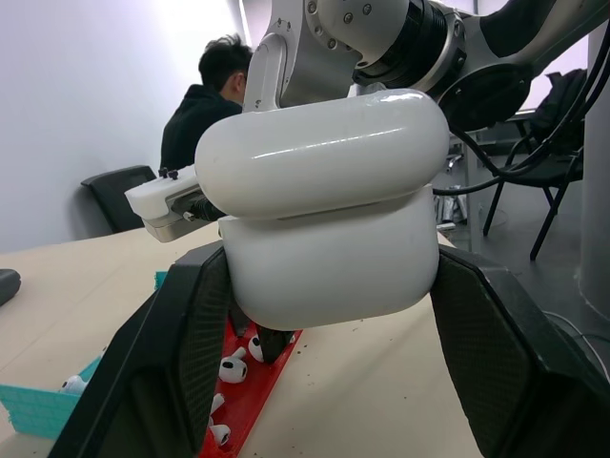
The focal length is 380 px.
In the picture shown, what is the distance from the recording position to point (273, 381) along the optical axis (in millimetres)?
257

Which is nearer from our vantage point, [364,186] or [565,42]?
[364,186]

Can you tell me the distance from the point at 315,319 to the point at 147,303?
0.037 m

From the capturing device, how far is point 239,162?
0.076 meters

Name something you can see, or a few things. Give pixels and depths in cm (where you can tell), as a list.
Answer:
- case (325,219): 8.3 cm
- person (205,105)

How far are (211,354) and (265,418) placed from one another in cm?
18.3

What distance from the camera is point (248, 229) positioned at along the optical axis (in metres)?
0.085

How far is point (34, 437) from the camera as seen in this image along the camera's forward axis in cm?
24.6

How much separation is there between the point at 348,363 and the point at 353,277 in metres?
0.211

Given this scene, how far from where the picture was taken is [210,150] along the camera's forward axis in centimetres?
7.9

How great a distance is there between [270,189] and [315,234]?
1.5 cm

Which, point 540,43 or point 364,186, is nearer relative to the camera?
point 364,186

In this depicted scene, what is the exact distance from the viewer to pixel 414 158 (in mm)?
76

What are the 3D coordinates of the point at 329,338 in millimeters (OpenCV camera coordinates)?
(21, 87, 305)

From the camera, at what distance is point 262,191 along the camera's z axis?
0.076m

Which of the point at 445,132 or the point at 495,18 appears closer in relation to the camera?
the point at 445,132

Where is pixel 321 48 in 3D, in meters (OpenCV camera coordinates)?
(0.009, -0.095, 0.196)

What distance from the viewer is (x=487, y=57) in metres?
0.254
